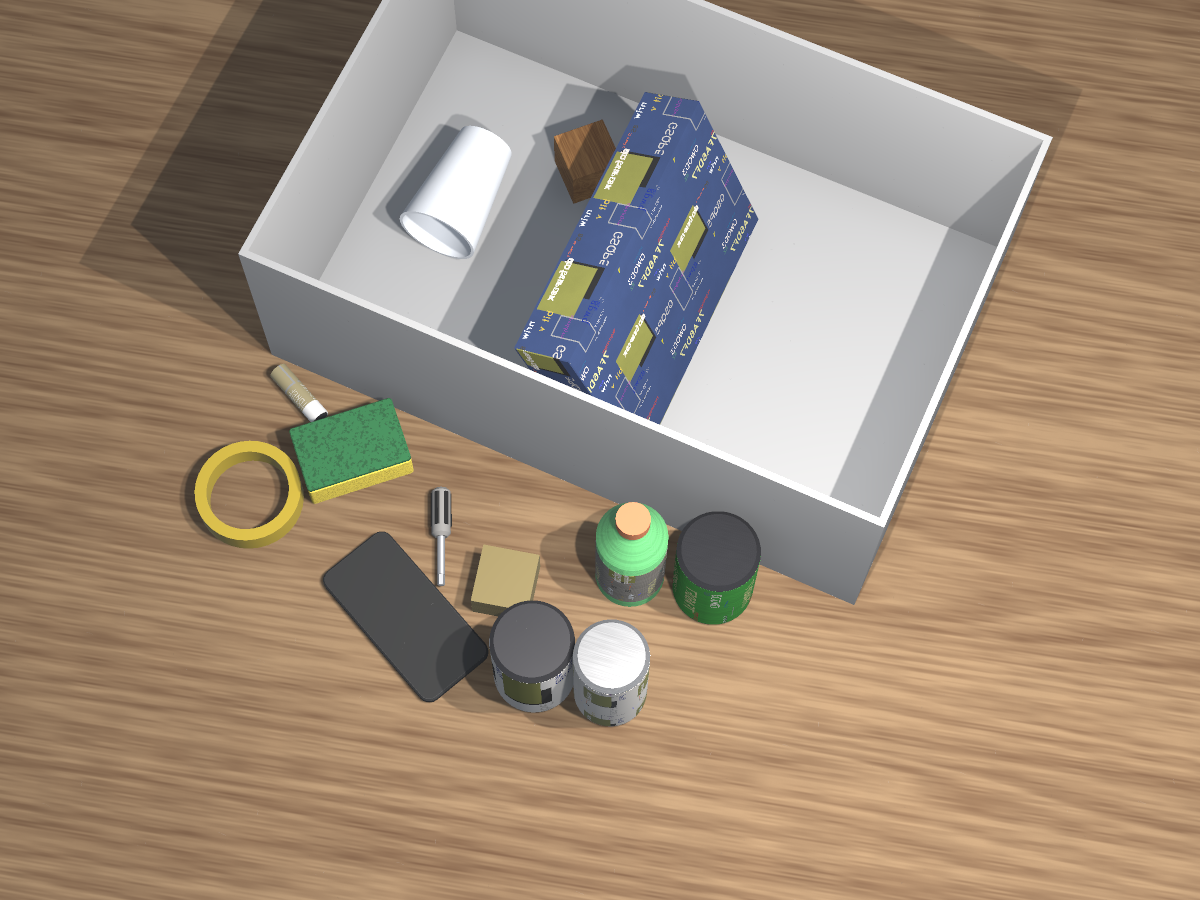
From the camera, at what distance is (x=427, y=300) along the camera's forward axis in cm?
215.0

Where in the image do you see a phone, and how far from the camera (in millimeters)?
(405, 616), 2032 millimeters

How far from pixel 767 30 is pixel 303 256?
1.561 feet

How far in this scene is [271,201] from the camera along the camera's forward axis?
1.945m

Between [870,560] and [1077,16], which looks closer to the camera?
[870,560]

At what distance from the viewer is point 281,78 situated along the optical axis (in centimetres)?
223.9

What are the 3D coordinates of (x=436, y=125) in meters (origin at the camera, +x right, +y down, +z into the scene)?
(-0.162, -0.322, 2.218)

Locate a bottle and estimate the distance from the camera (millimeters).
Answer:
(631, 554), 1932 millimeters

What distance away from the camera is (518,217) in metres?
2.182

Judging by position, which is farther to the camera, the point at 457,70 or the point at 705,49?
the point at 457,70

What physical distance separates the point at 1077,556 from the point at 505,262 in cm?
61.0

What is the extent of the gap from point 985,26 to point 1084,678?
0.683 metres

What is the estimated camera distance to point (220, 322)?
2.144 meters

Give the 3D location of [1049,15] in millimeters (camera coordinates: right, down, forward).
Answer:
(457, -442, 2270)

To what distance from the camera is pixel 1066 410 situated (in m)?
2.116

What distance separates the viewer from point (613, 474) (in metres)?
2.013

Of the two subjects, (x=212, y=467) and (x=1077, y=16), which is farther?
(x=1077, y=16)

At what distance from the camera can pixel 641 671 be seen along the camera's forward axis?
6.225 feet

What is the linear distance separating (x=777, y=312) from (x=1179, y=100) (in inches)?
18.59
